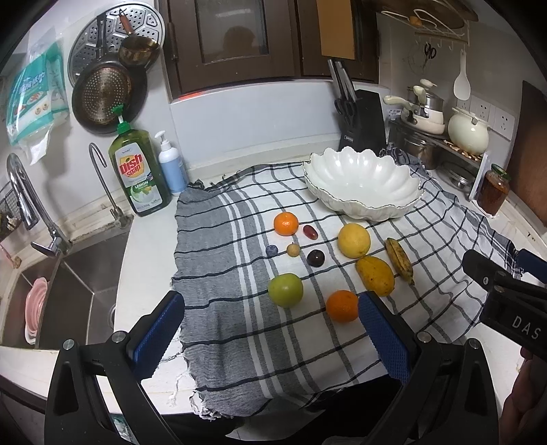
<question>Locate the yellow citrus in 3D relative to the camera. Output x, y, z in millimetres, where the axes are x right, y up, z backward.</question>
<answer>132, -12, -316</answer>
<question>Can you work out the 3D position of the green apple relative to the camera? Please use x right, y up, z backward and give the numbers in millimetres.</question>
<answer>19, -75, -267</answer>
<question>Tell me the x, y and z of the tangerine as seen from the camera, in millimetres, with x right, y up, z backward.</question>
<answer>27, 15, -379</answer>
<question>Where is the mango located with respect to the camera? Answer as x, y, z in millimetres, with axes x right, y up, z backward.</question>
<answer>150, -63, -275</answer>
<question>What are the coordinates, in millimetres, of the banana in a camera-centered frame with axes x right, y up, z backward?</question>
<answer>210, -46, -298</answer>
